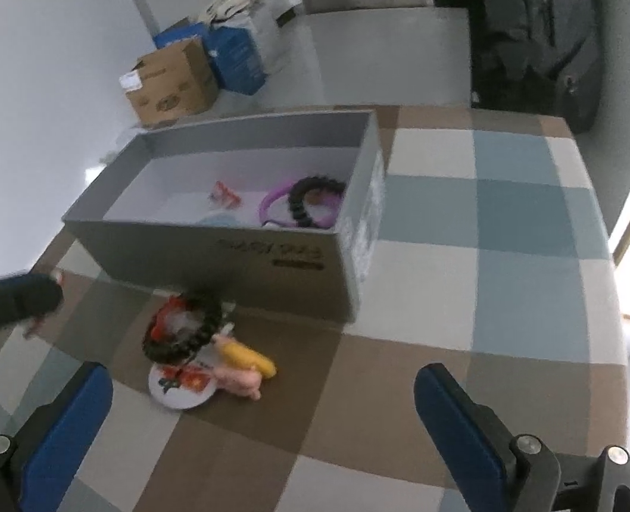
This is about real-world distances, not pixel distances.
Based on this photo, what's the distance between point [367, 66] and point [23, 91]?
About 49.7 inches
need distance the checked tablecloth at [463, 274] to point [414, 153]
Write NOT_FOUND for anything that's not in the picture.
About 4.5 inches
Can you see a grey box? True or false?
True
how far is it point [479, 61] to point [119, 131]
About 44.7 inches
